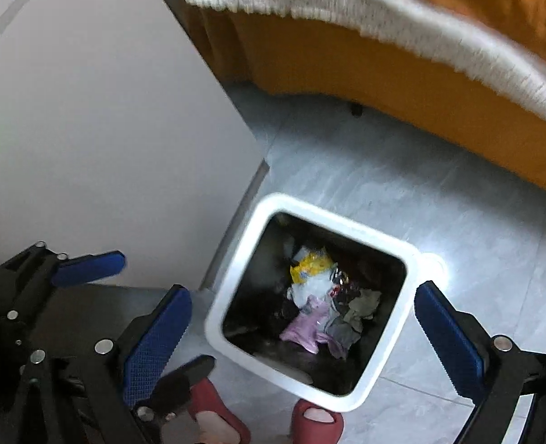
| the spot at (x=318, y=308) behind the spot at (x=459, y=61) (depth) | 0.266 meters |
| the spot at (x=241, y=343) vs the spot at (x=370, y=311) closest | the spot at (x=241, y=343) |
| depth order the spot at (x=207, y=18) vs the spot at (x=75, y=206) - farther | the spot at (x=207, y=18) |
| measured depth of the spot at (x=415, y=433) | 0.426 meters |
